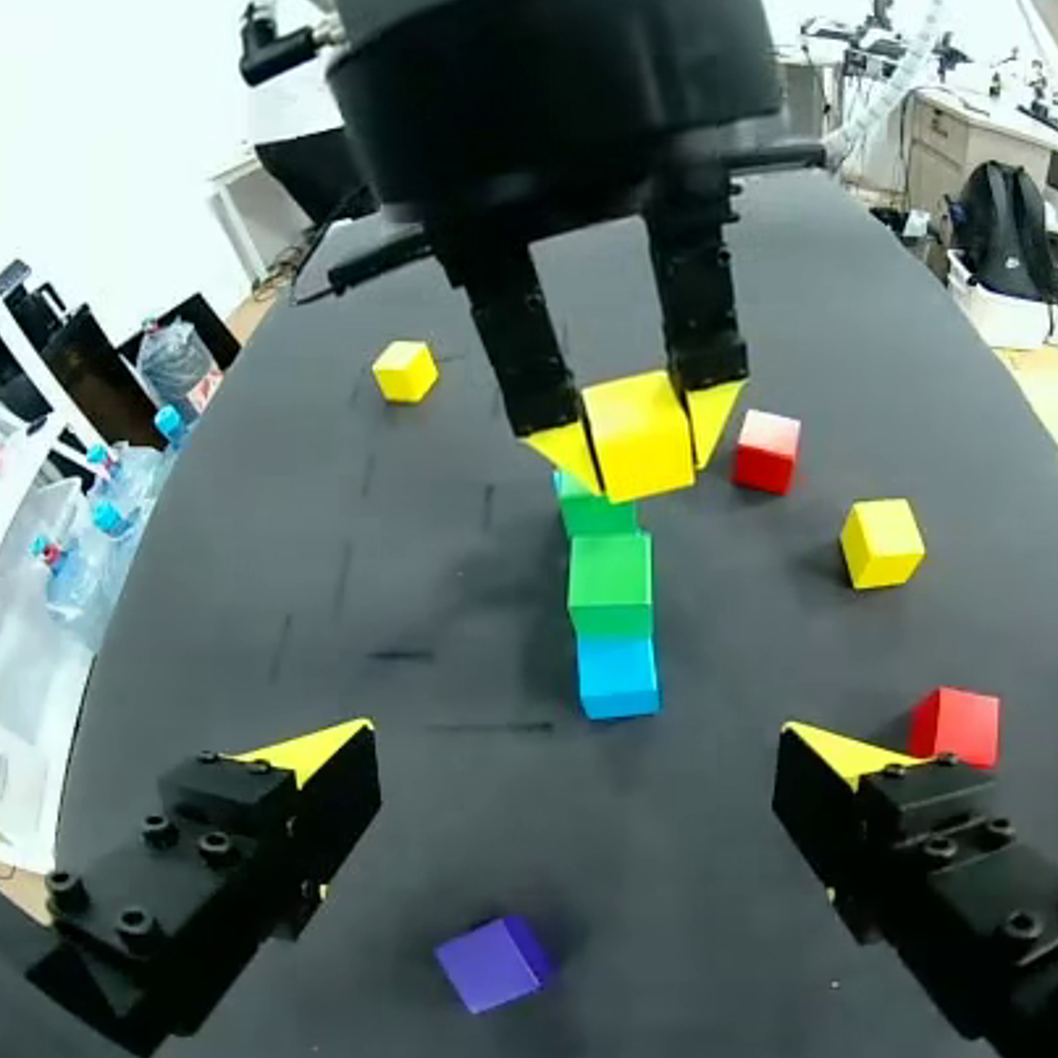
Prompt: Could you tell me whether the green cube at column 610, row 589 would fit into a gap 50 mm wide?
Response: yes

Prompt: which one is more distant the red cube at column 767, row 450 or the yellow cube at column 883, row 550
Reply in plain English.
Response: The red cube.

